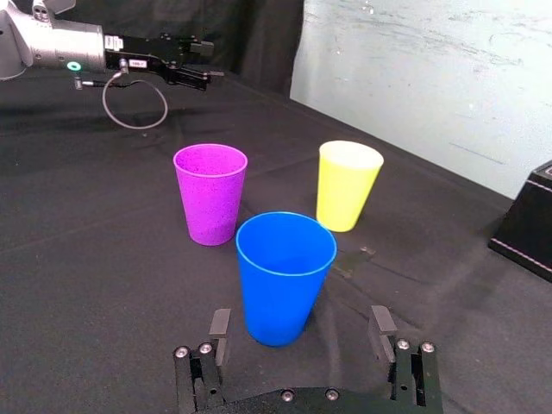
- the depth at the blue cup seen at <285, 277>?
- 18.9cm
- Can you tell how far the spot at <474, 258> is from the camera?
- 35.5cm
- How big is the depth gap between the spot at <308, 100> and the spot at <411, 238>?
- 72.1cm
- The spot at <460, 100> or the spot at <161, 226>, which one's closer?
- the spot at <161, 226>
- Who is nearer to the camera, the spot at <167, 97> or the spot at <2, 156>?
- the spot at <2, 156>
- If I drew a straight line from the blue cup seen at <285, 277> to the spot at <474, 258>, how long would it be?
- 26.2cm
- distance the spot at <411, 238> and the spot at <161, 226>
- 26.6cm
